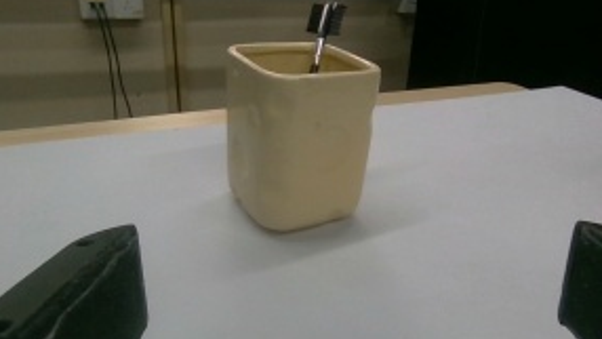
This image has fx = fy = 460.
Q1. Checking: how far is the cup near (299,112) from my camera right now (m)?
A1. Approximately 0.263m

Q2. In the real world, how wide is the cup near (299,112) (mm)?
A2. Approximately 95mm

